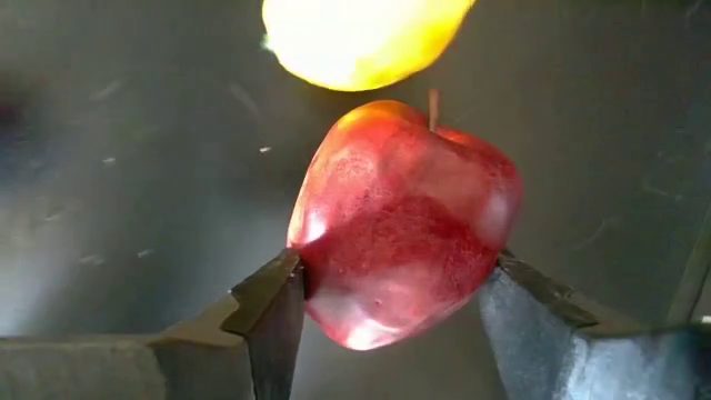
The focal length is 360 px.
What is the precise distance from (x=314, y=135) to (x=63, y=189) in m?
0.111

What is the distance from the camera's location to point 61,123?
147mm

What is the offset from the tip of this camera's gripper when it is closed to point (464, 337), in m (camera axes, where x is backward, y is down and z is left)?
(-0.075, 0.050, -0.045)

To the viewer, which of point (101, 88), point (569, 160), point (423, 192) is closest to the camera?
point (423, 192)

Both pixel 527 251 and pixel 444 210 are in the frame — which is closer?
pixel 444 210

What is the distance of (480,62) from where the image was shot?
6.16 inches

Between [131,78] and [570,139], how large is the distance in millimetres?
195

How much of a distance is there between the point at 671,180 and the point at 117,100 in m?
0.258

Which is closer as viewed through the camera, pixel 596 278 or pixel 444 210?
pixel 444 210

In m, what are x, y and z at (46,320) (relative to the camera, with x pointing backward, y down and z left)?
(-0.165, 0.054, 0.144)

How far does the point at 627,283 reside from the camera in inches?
7.32

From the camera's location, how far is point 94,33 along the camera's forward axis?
0.142 meters

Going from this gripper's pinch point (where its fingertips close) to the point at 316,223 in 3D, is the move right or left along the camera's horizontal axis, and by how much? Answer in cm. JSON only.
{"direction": "left", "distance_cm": 2.1}

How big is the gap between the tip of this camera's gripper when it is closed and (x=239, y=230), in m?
0.084

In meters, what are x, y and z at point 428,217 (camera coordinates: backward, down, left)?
(-0.085, 0.003, -0.017)

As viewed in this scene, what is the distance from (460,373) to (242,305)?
161mm

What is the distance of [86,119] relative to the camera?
0.485 feet

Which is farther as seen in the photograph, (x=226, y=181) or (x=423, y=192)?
(x=226, y=181)

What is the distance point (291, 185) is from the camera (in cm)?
16.1

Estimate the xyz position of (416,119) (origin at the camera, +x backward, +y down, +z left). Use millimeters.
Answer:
(-96, -22, -15)

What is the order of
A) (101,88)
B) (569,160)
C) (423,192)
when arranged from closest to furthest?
1. (423,192)
2. (101,88)
3. (569,160)

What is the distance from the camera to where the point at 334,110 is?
0.155 meters

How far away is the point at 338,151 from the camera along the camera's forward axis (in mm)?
92

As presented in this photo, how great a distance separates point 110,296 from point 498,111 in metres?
0.197

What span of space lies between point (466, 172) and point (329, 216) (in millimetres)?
35

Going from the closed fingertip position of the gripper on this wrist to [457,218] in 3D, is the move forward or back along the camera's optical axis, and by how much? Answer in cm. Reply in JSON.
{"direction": "back", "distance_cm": 2.5}

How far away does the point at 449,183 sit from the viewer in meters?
0.085
